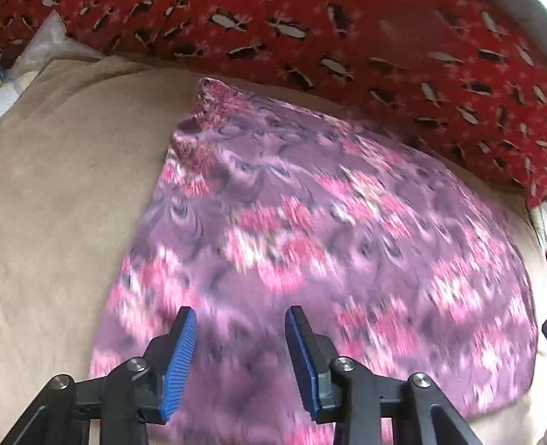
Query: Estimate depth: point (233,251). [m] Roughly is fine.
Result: 0.13m.
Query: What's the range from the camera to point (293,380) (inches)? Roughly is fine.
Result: 4in.
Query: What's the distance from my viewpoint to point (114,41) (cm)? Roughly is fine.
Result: 26cm.
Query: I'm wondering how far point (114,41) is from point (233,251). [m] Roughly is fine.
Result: 0.35m.
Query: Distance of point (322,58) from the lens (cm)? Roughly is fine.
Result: 28cm.
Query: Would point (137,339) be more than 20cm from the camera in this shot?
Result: No.
